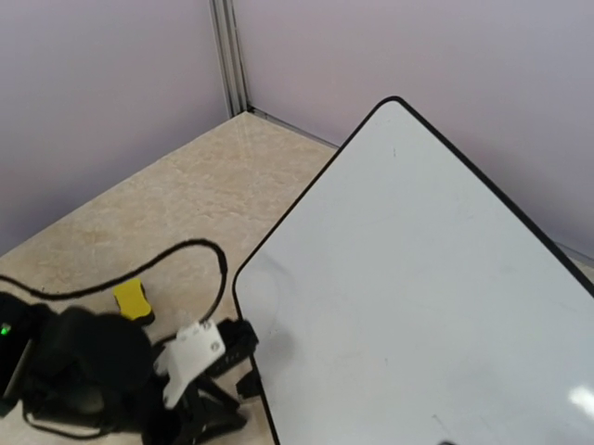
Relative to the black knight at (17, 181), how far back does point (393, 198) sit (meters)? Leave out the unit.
Black knight not visible
How much more distant from the viewpoint is point (368, 91) than point (491, 48) (meters)? Leave out the unit.
0.187
